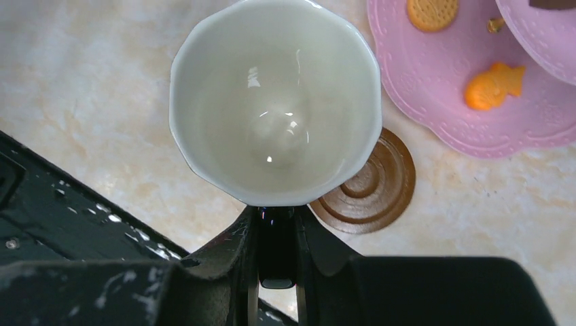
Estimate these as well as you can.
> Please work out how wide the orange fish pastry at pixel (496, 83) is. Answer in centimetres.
About 3.3 centimetres.
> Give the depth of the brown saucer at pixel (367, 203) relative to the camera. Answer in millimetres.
About 288 millimetres.
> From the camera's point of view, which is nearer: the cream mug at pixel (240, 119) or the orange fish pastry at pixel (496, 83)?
The cream mug.
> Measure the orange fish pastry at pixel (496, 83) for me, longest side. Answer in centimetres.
About 6.5 centimetres.
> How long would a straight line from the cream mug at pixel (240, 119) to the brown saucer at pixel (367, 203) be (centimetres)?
About 18.9 centimetres.
